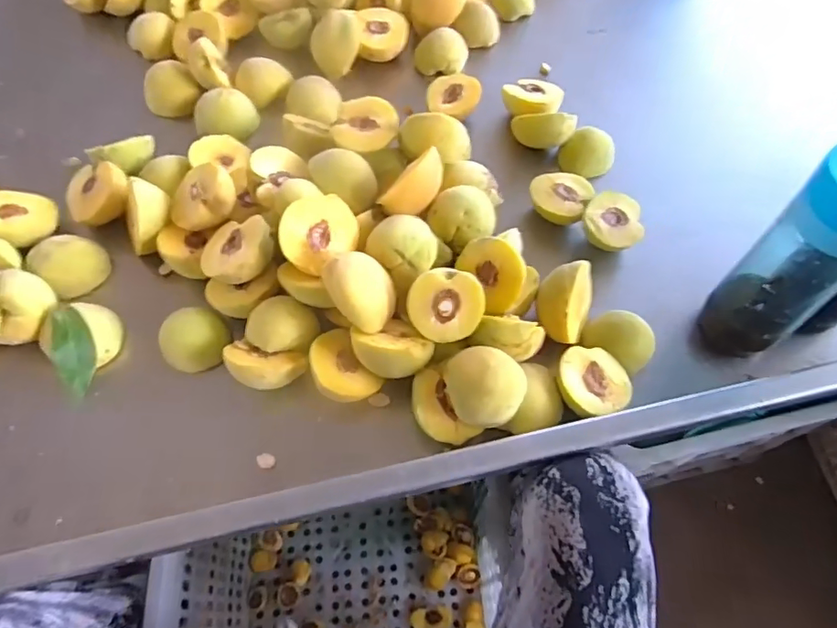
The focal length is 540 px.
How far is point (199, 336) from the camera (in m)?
0.46
